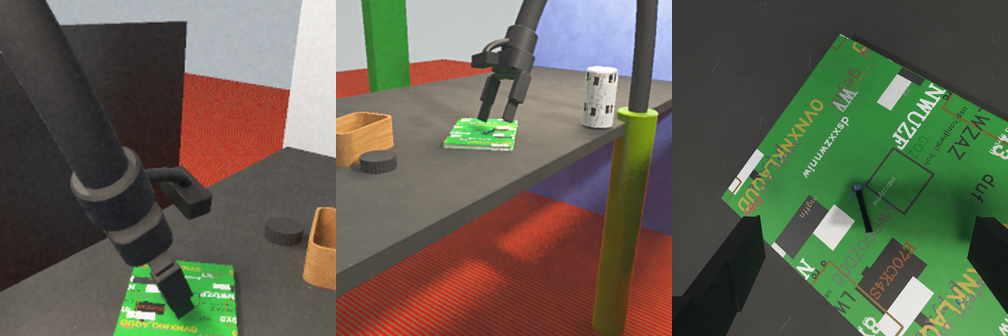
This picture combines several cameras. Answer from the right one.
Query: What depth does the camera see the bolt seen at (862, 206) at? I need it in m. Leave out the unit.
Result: 0.117
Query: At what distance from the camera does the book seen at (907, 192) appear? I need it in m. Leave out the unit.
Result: 0.117
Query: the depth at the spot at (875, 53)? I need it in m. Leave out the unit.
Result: 0.133
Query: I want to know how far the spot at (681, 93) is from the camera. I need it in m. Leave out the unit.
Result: 0.175
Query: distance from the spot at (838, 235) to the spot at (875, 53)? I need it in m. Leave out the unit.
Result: 0.105
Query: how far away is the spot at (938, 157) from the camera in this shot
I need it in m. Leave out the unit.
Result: 0.116
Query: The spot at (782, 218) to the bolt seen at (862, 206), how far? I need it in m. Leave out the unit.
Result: 0.047
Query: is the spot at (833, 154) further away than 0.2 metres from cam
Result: No
